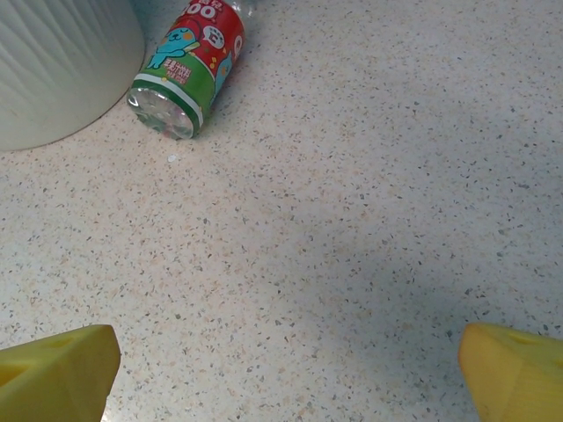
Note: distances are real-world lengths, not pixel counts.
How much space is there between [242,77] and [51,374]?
1.028 ft

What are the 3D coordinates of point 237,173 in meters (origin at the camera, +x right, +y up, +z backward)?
(-0.038, 0.034, -0.287)

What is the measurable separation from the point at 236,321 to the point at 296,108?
0.622 ft

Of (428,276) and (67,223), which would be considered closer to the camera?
(428,276)

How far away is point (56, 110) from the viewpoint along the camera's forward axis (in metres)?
0.290

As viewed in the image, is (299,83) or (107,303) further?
(299,83)

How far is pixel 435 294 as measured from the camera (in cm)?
22.8

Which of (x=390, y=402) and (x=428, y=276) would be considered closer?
(x=390, y=402)

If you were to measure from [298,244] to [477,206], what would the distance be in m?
0.135

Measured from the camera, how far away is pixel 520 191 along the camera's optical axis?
0.833 feet

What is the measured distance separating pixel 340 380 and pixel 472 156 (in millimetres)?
196

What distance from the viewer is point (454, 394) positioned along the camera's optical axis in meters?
0.202

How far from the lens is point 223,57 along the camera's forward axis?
0.971ft

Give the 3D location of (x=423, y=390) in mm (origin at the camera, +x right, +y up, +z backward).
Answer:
(85, -106, -205)

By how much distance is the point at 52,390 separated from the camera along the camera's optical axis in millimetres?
68

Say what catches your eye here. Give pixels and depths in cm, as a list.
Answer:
- bin (62, 71): 26.8 cm

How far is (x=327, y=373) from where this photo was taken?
0.215 meters

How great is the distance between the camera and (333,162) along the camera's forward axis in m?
0.282
